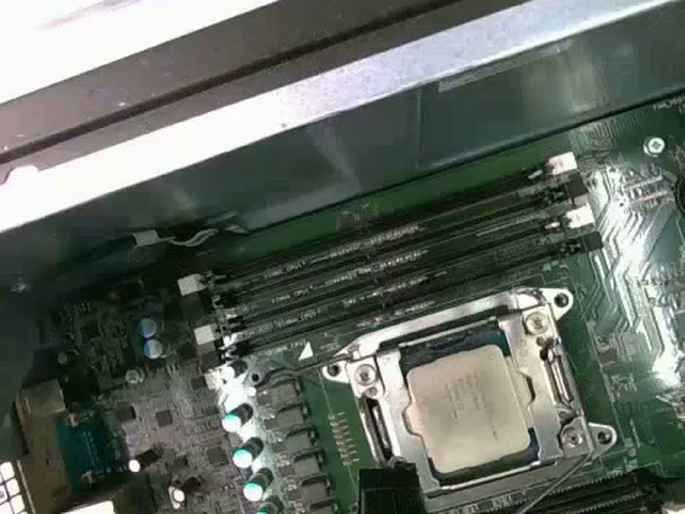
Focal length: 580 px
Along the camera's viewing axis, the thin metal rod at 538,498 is 0.22 meters out.
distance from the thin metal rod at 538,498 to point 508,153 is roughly 0.14 meters
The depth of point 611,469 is 0.22 meters.
